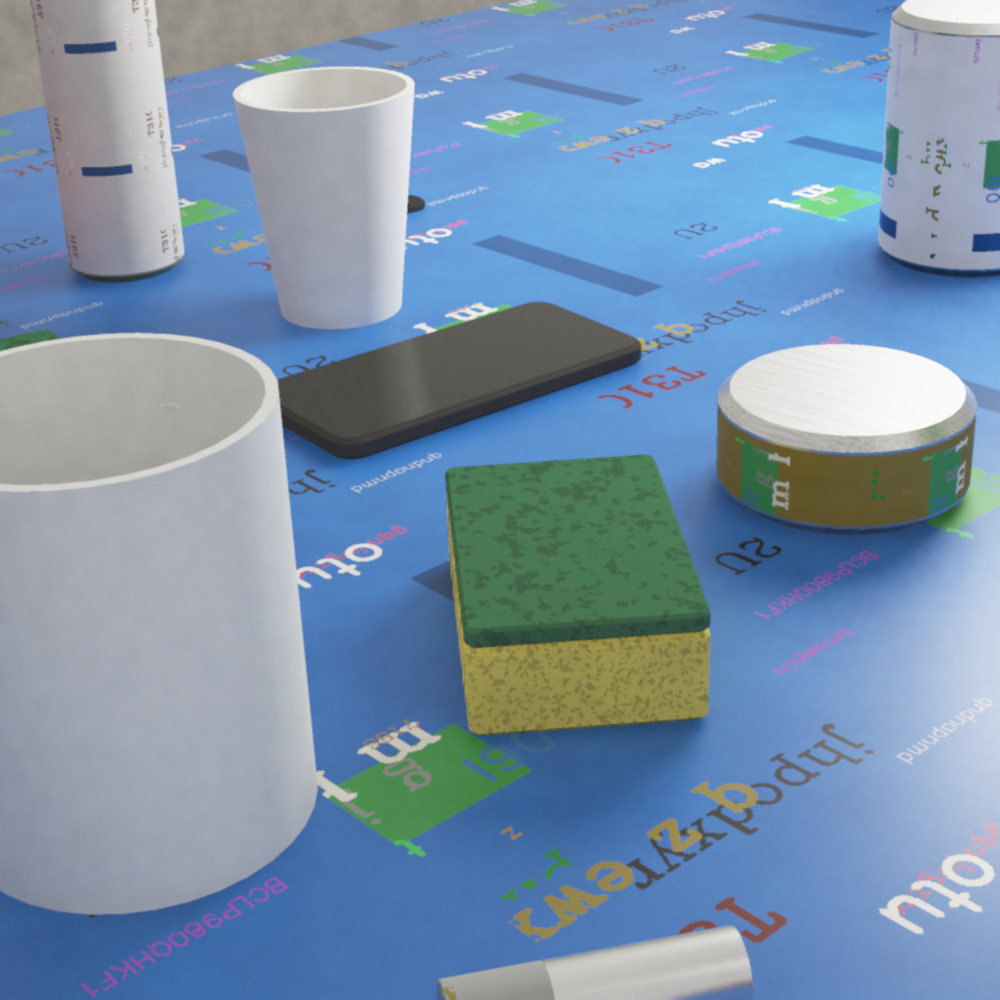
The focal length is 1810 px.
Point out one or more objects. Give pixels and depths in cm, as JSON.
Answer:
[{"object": "can", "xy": [845, 438], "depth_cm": 56.9}, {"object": "phone", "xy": [449, 378], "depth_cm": 69.2}]

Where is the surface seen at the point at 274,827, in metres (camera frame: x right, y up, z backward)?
(-0.055, -0.080, -0.442)

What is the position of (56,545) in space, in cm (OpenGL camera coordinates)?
(-9.4, -1.0, -38.4)

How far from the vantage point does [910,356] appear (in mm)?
625

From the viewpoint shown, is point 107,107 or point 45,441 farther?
point 107,107

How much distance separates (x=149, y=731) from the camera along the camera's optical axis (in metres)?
0.41

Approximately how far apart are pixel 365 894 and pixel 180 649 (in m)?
0.08

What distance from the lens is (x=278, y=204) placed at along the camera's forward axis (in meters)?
0.74

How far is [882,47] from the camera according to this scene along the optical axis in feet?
3.90

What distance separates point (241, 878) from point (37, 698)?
71 millimetres

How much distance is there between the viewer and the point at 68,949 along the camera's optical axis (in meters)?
0.42

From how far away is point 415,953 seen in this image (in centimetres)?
41.2

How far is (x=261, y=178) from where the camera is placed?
0.74m

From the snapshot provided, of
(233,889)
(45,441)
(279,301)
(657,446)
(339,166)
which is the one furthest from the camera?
(279,301)

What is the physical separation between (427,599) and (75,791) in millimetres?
166

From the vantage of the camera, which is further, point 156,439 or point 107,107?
point 107,107

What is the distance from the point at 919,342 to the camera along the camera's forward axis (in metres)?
0.73

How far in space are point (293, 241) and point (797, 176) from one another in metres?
0.31
